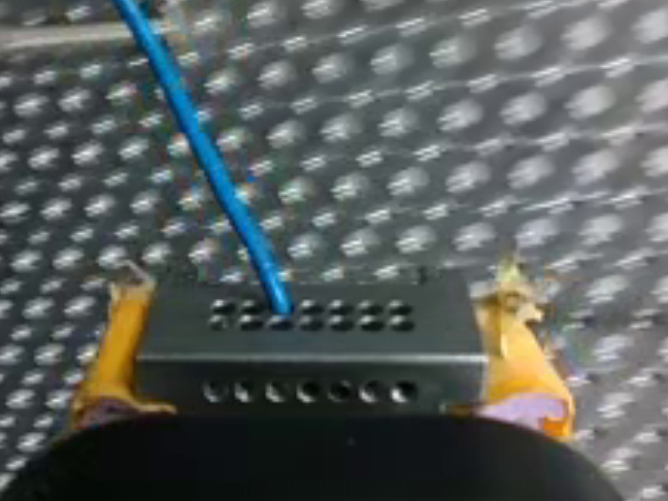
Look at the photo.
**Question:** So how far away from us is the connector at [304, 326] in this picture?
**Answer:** 11.6 centimeters

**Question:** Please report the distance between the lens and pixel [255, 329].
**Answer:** 11.6 centimeters

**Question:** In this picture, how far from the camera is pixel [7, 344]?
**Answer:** 38.7 centimeters

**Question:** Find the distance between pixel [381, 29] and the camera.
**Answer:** 30.1 centimeters

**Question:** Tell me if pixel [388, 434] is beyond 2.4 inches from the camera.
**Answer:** yes

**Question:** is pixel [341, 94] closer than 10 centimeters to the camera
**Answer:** no

